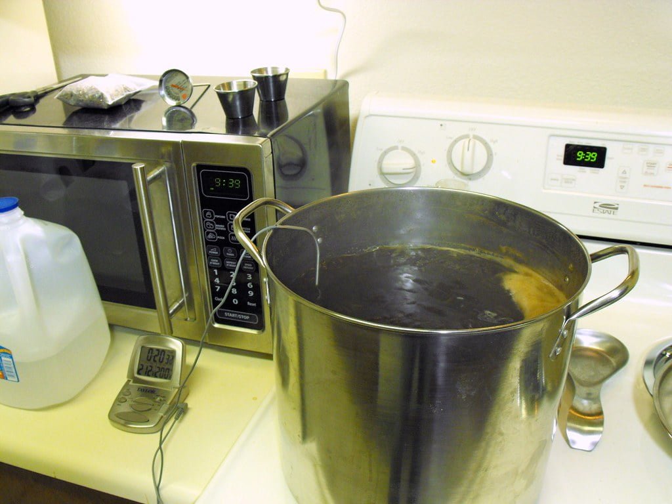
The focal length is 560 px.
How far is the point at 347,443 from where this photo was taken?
489 mm

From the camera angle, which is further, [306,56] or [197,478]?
[306,56]

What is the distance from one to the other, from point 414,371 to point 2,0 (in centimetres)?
106

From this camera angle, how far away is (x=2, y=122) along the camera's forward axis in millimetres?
834

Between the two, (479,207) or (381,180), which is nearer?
(479,207)

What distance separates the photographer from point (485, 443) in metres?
0.47

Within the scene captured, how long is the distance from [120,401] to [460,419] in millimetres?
510

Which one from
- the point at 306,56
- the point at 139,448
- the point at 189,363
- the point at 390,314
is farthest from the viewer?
the point at 306,56

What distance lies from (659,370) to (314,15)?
810 millimetres

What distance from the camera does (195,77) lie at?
1084mm

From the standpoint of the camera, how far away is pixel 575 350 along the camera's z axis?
0.79 metres

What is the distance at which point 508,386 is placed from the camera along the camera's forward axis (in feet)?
1.49

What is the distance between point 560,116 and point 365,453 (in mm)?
603

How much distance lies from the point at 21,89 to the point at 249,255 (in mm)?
676

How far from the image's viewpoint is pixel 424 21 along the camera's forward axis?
980mm

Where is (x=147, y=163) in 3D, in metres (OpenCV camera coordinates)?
(-0.25, -0.12, 0.75)

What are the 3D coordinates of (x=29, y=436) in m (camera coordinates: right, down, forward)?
(-0.39, 0.24, 0.73)

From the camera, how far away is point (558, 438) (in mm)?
670

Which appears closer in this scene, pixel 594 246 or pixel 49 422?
pixel 49 422

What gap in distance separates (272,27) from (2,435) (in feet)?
2.66

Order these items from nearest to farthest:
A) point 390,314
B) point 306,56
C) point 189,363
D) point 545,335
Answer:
point 545,335, point 390,314, point 189,363, point 306,56

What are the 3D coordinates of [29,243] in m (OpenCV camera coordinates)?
(-0.40, -0.01, 0.74)

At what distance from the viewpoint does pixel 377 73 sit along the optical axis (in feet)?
3.45
